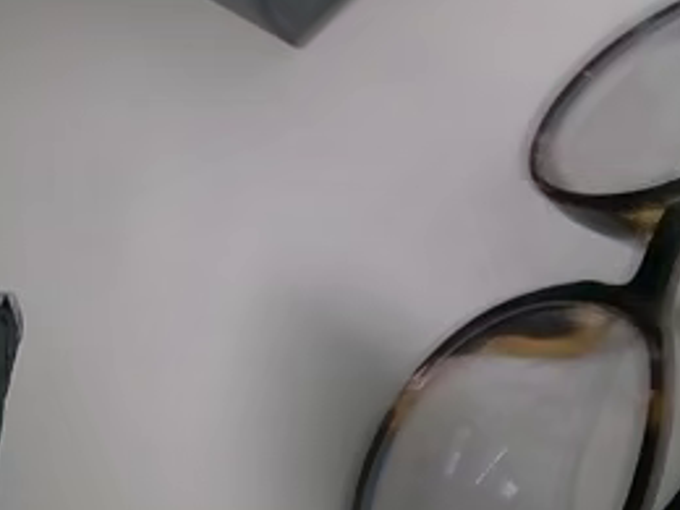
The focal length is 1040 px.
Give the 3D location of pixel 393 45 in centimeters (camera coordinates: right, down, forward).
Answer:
(1.0, -4.0, 19.5)

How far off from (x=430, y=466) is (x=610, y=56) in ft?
0.259

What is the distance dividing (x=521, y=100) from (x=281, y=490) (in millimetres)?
78

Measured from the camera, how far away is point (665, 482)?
0.457 ft

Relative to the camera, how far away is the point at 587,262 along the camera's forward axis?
160mm

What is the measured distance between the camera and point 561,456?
145mm

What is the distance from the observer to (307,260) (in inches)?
6.80

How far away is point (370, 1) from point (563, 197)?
0.063 m

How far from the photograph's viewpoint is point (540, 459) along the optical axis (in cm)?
14.6

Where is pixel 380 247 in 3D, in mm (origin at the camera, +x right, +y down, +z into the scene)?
(7, -1, 171)

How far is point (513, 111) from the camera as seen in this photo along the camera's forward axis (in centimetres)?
17.9

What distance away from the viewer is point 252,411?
16.0 cm

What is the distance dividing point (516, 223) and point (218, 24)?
8.1cm

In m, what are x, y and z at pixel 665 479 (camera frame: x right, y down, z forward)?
(0.043, 0.030, 0.139)

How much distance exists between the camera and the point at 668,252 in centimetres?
15.6

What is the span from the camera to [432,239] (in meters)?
0.169
